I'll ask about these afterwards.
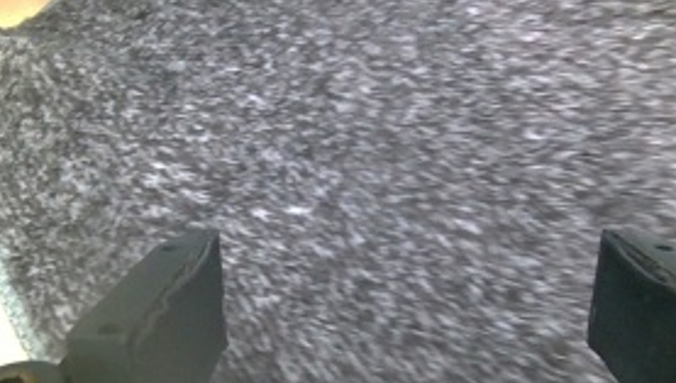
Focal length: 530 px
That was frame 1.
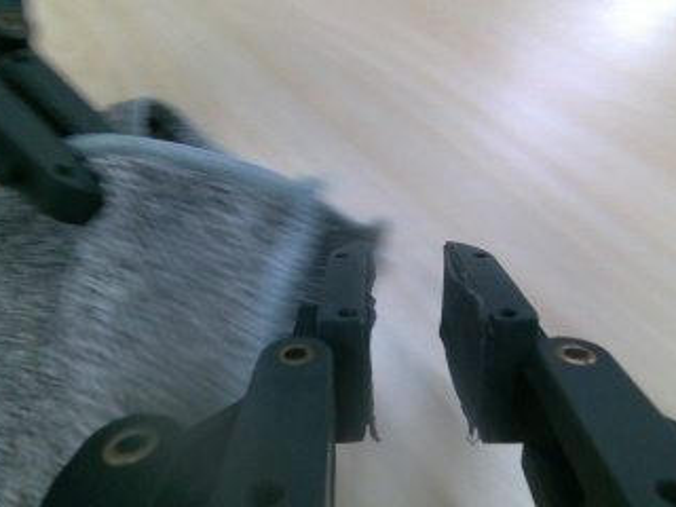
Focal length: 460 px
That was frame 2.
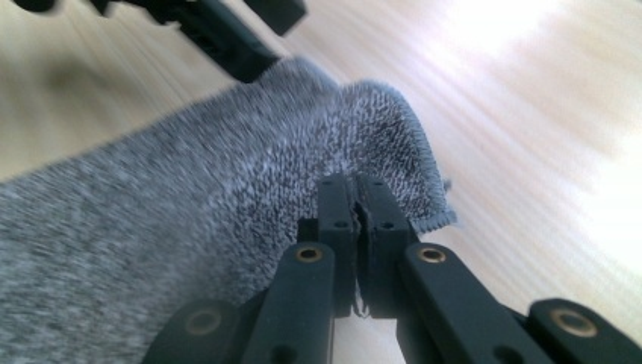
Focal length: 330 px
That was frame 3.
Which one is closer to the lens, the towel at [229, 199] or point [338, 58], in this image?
The towel at [229, 199], it seems.
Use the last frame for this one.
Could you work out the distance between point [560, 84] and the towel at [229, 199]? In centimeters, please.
They're about 23cm apart.
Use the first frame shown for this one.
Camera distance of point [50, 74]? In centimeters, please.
That's 18cm.
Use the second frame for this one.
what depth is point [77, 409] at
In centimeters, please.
12cm or so.
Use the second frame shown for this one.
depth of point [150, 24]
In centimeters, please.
Its depth is about 26cm.
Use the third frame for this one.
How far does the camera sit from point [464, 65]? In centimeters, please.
23cm from the camera.
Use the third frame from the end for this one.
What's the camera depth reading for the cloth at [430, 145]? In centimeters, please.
15cm.
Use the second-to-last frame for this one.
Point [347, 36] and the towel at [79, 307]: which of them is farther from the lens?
It would be point [347, 36].
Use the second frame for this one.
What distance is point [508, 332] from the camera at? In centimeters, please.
Depth: 7cm.
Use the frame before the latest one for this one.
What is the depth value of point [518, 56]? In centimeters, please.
I'd say 22cm.
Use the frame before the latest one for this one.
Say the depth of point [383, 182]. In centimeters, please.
The camera is 17cm from point [383, 182].
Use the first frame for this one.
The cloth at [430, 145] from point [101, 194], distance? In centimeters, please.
It's about 10cm.
